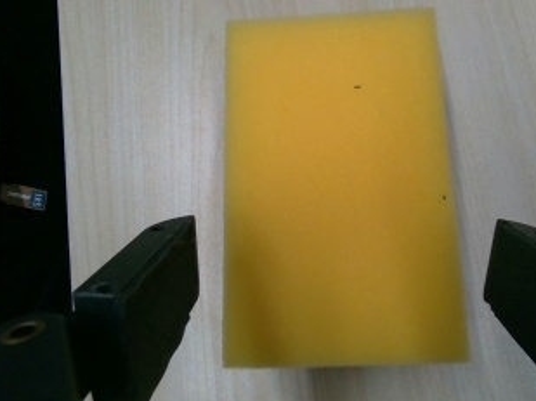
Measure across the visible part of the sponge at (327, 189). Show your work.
Physical span ≈ 6.8 cm
Edge pixels: (226, 193), (452, 185)
Span in the image = sqrt((452 - 226)^2 + (193 - 185)^2) = 226 px
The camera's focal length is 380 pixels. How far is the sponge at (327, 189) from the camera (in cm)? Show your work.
Distance from the camera = focal length * physical span / span in the image = 380 * 6.8 / 226 = 11.4 cm
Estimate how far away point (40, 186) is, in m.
0.265
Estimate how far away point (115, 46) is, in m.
0.168
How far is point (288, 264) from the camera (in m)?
0.111
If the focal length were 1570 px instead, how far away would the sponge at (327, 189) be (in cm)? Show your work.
Distance from the camera = focal length * physical span / span in the image = 1570 * 6.8 / 226 = 47.2 cm
